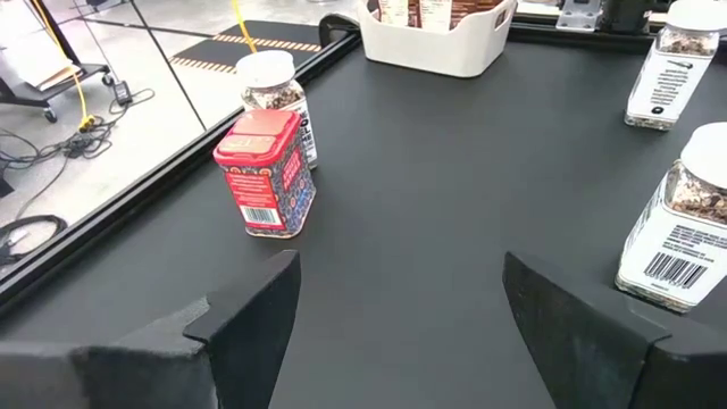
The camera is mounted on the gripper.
Prompt: What's the distance from my viewpoint to the spot at (209, 251)?
Response: approx. 0.294 metres

Prompt: Tell me how far it is between the spot at (209, 251) and the spot at (485, 292).
Response: approx. 0.212 metres

Prompt: which one is more distant the spot at (473, 248) or the spot at (680, 213)
Response: the spot at (473, 248)

